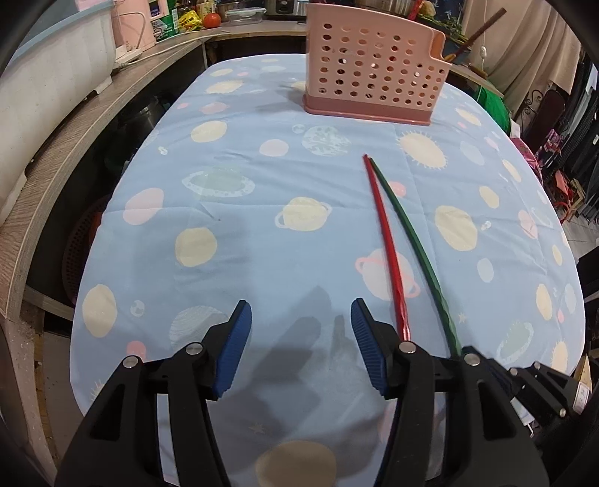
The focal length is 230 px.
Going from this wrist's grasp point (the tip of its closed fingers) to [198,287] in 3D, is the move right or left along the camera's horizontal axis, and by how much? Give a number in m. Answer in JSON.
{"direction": "left", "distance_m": 0.072}

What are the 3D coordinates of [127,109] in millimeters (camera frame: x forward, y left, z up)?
(381, 434, 336)

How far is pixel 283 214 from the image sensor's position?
0.183 meters

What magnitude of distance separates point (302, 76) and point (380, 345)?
0.412 m

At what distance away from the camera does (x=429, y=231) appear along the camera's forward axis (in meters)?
0.181

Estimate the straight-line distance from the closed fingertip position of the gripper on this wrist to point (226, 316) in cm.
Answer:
5.3

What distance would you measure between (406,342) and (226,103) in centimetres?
33.8

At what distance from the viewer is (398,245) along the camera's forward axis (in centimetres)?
17.3

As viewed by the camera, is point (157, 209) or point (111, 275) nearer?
point (111, 275)

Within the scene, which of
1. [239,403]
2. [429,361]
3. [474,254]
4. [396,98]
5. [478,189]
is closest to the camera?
[429,361]

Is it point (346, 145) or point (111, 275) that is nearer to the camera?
point (111, 275)

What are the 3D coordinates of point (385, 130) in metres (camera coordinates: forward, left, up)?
(0.247, -0.106, 0.139)

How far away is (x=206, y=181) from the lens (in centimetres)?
19.8

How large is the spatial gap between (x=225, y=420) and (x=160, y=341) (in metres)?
0.071

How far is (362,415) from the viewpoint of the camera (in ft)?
0.373

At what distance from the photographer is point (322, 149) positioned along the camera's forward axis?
222 mm

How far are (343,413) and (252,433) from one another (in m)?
0.060

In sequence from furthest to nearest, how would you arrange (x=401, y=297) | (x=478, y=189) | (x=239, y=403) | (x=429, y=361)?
1. (x=478, y=189)
2. (x=401, y=297)
3. (x=239, y=403)
4. (x=429, y=361)

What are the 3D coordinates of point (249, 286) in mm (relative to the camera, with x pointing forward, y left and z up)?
(154, 35, -30)

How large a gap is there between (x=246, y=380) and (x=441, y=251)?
182 mm

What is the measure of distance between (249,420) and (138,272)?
0.139 m

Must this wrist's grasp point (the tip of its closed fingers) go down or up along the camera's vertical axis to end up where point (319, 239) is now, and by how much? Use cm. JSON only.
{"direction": "up", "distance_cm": 3.7}

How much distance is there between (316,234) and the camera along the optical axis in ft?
0.574

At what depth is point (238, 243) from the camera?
0.555ft

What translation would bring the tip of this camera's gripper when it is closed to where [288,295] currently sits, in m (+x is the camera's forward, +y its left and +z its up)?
(0.022, 0.007, -0.001)

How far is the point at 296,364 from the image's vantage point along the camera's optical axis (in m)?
0.131
